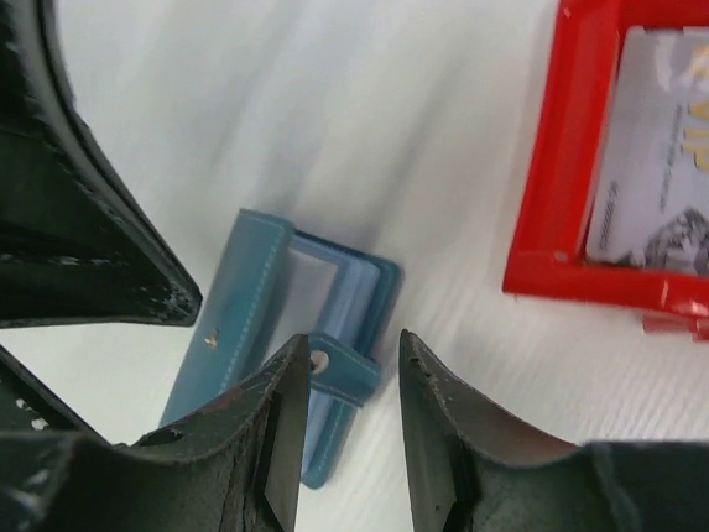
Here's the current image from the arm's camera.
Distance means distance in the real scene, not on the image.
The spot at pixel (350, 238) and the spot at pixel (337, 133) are 5 centimetres apart.
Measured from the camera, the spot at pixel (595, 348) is 18 centimetres away.
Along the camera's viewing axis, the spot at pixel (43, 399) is 27 centimetres out.
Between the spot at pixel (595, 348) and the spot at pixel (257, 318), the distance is 13 centimetres.
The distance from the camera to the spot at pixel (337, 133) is 23 centimetres.
